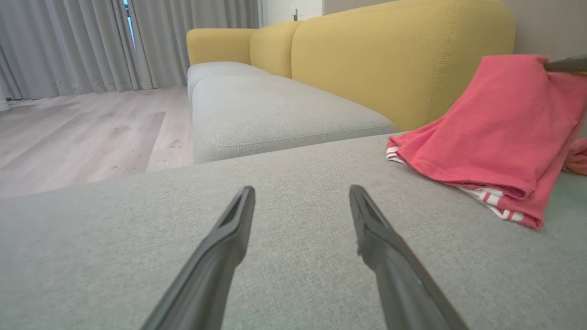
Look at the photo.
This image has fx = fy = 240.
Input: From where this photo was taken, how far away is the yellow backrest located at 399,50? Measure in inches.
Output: About 27.7 inches.
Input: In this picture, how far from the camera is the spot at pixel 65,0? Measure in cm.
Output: About 247.0 centimetres.
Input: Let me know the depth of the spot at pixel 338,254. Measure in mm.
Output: About 186 millimetres.
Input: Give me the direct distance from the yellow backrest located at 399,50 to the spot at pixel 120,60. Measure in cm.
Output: About 328.5 centimetres.
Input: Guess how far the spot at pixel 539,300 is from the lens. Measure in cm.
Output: About 15.0 centimetres.
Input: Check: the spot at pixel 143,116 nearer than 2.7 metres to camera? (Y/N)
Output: Y.
